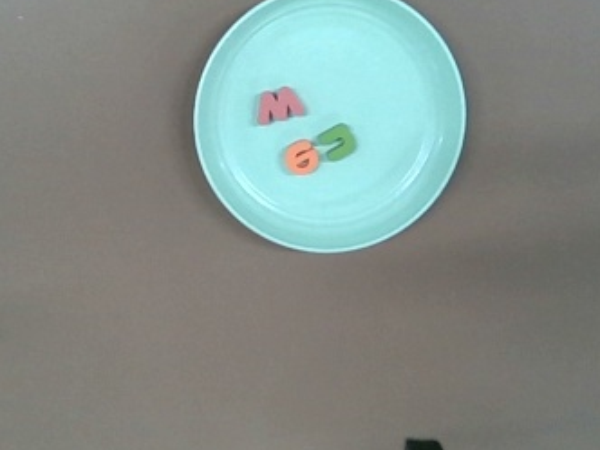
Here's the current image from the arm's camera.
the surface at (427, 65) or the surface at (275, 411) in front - The surface at (427, 65).
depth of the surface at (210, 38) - 513 mm.
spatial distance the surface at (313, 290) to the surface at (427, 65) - 196 mm.
